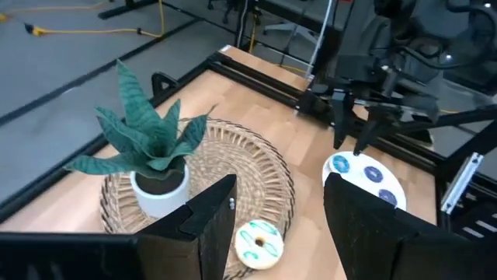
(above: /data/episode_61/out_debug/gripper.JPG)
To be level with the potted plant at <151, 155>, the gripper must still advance 23.2 centimeters.
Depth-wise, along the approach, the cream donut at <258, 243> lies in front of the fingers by 25.3 centimeters.
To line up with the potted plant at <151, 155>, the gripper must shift left.
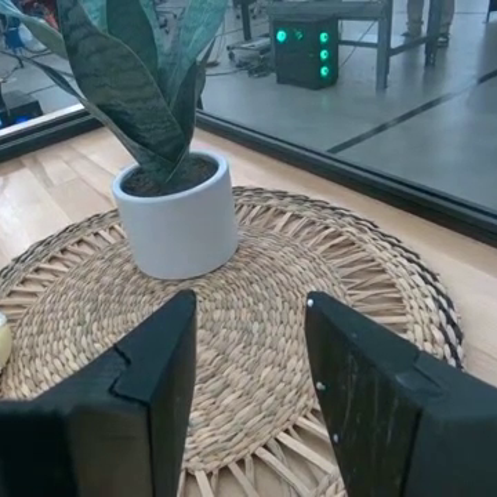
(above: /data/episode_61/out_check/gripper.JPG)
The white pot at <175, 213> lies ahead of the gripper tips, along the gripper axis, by 22.4 centimeters.
